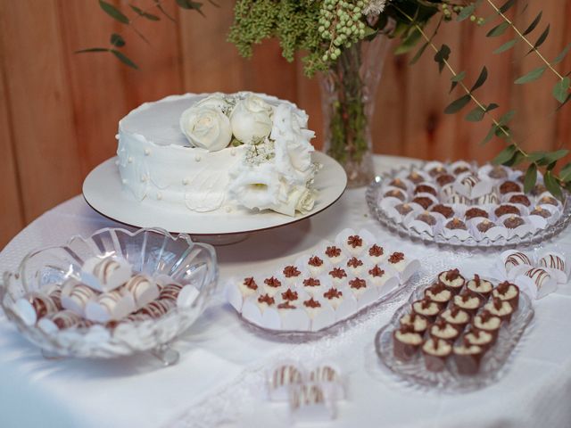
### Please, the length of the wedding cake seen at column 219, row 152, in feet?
0.8 feet.

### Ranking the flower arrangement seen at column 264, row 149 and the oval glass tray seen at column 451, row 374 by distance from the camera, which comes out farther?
The flower arrangement.

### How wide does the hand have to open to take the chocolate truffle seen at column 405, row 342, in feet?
0.1 feet.

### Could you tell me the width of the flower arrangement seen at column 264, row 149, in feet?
0.4 feet.

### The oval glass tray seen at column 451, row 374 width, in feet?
0.4 feet.

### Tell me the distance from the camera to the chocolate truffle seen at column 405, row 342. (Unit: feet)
3.7 feet.

